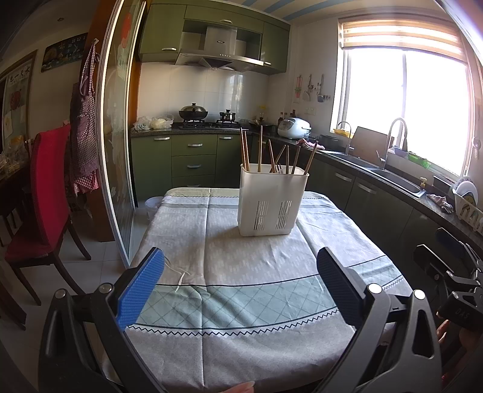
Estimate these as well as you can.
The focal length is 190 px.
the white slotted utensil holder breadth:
5.5 inches
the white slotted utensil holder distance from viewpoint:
15.5 inches
